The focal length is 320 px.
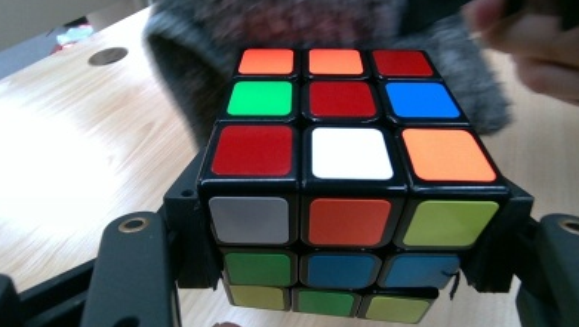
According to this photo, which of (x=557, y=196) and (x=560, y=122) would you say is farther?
(x=560, y=122)

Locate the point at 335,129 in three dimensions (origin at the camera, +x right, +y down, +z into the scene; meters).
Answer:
(0.011, -0.008, 0.078)

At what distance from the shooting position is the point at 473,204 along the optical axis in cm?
6.7

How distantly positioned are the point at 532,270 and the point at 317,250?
0.151 ft

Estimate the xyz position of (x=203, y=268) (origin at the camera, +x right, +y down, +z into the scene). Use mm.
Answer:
(-21, 26, 79)

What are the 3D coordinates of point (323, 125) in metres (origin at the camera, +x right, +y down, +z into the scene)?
(0.008, -0.010, 0.079)

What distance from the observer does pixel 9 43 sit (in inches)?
50.62

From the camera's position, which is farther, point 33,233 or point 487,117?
point 33,233

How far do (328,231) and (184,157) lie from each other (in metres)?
0.217

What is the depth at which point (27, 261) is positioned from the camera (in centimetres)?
21.2

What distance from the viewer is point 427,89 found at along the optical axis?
3.45 inches

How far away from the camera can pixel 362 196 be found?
67 mm

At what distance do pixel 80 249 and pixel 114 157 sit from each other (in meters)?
0.087

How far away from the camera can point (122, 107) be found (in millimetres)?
329

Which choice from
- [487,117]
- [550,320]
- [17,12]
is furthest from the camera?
[17,12]

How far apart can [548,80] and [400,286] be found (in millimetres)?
134

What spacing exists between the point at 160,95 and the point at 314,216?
1.031ft

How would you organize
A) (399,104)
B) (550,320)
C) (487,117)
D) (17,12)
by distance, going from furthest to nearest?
(17,12), (487,117), (399,104), (550,320)

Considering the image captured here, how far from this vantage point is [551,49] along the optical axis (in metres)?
0.136

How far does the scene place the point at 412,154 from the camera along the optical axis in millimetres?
71

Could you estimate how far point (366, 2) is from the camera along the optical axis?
0.112m
